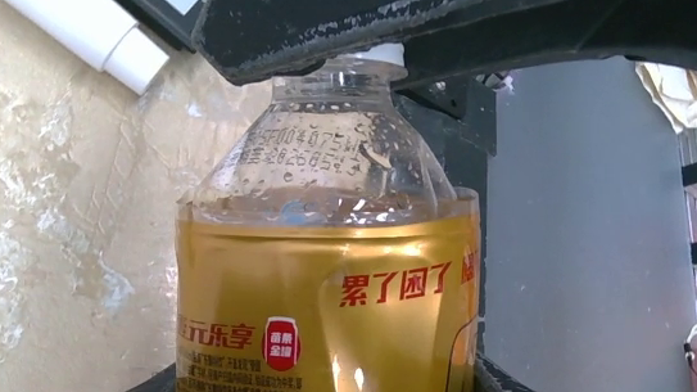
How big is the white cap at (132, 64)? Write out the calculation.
Real span ≈ 2.4 cm
Opposite edges: (120, 81), (151, 41)
Span in the image = √((151 − 120)² + (81 − 41)²) = 51 px
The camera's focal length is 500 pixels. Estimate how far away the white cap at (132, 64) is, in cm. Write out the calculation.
Distance from the camera = focal length × real span / span in the image = 500 × 2.4 / 51 = 23.5 cm
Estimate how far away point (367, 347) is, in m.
0.09
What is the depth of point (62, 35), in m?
0.23
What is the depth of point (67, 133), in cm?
23.6
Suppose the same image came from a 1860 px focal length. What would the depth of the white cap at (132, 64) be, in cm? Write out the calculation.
Distance from the camera = focal length × real span / span in the image = 1860 × 2.4 / 51 = 87.5 cm
